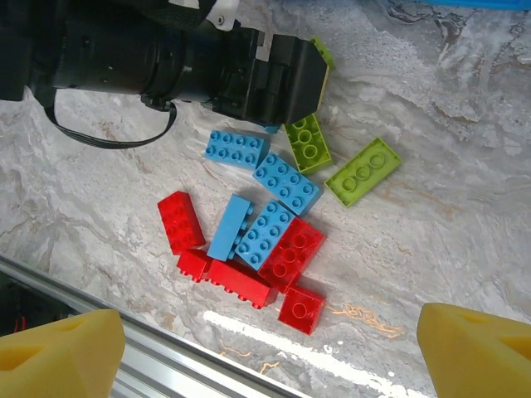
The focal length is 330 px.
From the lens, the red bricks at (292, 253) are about 296 millimetres away.
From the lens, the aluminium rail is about 345 millimetres away.
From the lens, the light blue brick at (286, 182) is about 309 millimetres away.
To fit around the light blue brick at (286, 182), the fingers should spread 31 millimetres.
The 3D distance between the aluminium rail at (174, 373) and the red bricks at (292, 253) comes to 191 millimetres.
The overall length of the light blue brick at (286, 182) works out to 66 millimetres.
